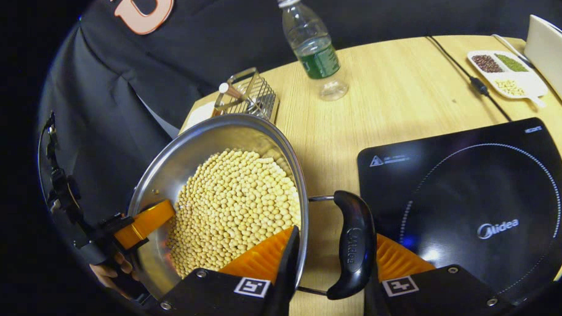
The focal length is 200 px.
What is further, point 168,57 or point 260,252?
point 168,57

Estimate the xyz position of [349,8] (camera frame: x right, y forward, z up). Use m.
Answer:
(0.136, 0.312, 0.395)

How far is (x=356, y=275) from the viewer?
82 mm

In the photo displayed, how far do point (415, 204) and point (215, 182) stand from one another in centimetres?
21.9

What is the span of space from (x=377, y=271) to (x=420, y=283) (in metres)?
0.029

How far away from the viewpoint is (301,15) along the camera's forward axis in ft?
0.592

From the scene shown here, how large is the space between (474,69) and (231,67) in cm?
56.3

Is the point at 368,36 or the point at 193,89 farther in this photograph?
the point at 193,89

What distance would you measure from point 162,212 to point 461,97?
0.447m

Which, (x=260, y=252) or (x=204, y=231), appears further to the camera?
(x=204, y=231)

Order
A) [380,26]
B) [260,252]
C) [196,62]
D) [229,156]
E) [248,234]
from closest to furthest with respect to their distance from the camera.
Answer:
[260,252] < [248,234] < [229,156] < [380,26] < [196,62]

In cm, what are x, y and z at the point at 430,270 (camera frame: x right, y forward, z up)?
(6.3, 5.6, -6.2)

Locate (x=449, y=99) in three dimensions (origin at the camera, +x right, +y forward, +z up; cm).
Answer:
(23.0, 18.8, 9.2)

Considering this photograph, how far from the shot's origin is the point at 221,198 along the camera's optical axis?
0.213 meters

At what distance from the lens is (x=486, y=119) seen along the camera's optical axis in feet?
0.473

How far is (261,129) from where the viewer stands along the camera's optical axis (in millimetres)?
177

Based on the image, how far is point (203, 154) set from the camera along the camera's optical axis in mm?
241

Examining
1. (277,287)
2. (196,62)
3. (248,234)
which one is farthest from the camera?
(196,62)

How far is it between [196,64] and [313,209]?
1.672 feet

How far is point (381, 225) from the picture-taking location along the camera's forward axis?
0.521 ft

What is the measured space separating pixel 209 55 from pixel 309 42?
0.354 m

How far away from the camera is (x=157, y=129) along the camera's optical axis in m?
0.675

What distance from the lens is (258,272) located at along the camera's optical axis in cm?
9.1
